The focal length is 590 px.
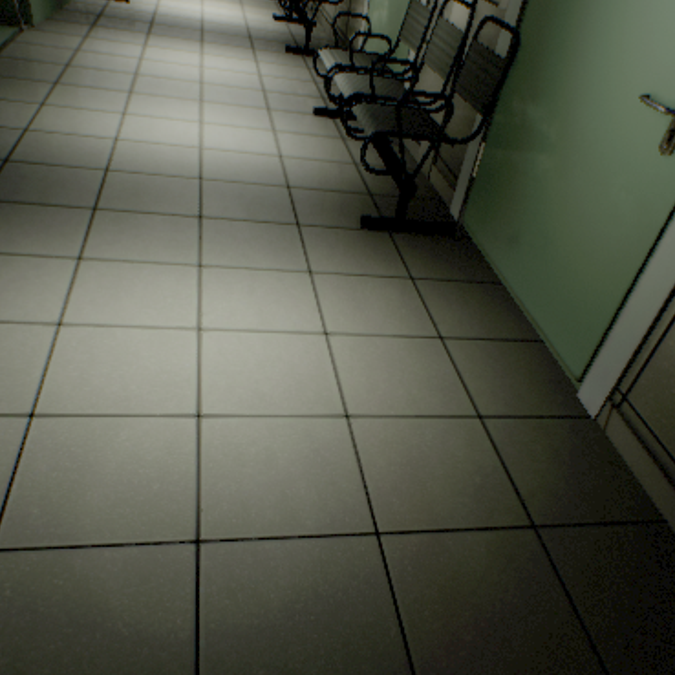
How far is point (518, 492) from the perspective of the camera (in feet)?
6.00

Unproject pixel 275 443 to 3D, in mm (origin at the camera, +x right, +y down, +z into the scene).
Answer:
(-201, 351, 1852)

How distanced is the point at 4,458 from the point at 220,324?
37.3 inches

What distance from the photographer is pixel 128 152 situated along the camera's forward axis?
3.68 m

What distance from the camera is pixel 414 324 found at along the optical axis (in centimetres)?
258

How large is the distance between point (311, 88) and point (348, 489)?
4626mm

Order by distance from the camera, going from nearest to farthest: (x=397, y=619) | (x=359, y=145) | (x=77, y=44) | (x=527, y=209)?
(x=397, y=619) → (x=527, y=209) → (x=359, y=145) → (x=77, y=44)

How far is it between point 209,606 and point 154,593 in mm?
139

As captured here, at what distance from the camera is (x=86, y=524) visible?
4.91 feet

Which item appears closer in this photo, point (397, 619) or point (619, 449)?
point (397, 619)

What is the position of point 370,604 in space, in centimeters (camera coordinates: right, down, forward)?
(8, 69, 142)

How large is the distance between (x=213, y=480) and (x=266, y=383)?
495 millimetres

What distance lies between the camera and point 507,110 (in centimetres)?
311

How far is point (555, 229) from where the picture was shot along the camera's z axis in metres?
2.60

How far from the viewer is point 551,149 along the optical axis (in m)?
2.68

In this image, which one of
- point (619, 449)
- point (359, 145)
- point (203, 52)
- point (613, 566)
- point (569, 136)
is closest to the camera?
point (613, 566)

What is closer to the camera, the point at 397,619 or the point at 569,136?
the point at 397,619

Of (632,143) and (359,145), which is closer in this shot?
(632,143)

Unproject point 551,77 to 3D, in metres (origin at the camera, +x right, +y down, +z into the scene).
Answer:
(0.92, -1.09, 2.74)

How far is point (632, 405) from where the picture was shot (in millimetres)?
2061

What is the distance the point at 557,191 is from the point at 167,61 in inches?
163

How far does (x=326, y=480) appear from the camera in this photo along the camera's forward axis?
175 cm

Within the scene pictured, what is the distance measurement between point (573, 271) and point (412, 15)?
9.26 feet
